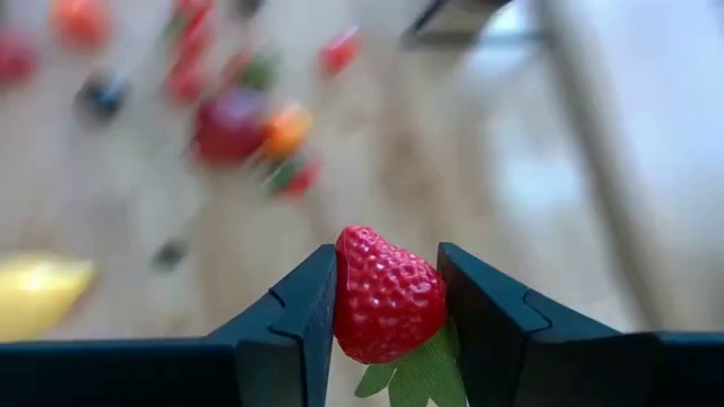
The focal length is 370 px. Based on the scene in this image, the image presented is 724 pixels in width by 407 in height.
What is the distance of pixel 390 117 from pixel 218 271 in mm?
188

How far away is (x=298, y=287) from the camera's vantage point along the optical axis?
0.256 ft

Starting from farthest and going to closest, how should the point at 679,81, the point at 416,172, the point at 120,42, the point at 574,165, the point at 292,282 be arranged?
the point at 574,165 > the point at 416,172 > the point at 120,42 > the point at 679,81 > the point at 292,282

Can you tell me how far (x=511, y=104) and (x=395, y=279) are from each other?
0.346 metres

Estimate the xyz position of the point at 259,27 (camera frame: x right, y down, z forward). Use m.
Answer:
(-0.080, -0.140, 0.296)

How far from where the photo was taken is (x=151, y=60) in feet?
0.855

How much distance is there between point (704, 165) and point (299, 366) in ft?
0.925

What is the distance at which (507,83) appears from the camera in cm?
38.5

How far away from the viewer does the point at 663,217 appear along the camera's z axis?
0.204m

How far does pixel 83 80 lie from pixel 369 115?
0.675ft

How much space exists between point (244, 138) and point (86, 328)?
14.8 centimetres

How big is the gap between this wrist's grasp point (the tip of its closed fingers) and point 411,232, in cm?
20.4

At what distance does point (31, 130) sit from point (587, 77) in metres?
0.335

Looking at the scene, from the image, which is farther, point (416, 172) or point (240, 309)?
point (416, 172)

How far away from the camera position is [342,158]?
300 millimetres

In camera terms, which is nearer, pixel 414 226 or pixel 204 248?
pixel 204 248

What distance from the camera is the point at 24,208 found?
0.716 ft

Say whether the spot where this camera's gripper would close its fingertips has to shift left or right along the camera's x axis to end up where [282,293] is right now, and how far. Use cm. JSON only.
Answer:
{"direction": "left", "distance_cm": 2.6}

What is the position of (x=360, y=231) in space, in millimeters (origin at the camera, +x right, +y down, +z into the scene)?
(0, 8, 108)

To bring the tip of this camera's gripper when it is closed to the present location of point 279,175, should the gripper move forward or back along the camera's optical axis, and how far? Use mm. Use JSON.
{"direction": "forward", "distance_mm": 150}

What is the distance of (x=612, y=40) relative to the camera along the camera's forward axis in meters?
0.218

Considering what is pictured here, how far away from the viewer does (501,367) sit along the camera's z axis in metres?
0.067

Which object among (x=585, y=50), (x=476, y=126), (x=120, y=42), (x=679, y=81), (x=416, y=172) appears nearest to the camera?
(x=585, y=50)

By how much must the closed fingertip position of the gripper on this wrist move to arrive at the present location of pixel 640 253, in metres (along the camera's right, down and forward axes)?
(0.141, 0.009, 0.088)

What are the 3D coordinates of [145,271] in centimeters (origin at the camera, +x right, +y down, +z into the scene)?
(-13.7, 4.5, 23.5)

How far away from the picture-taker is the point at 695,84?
241 millimetres
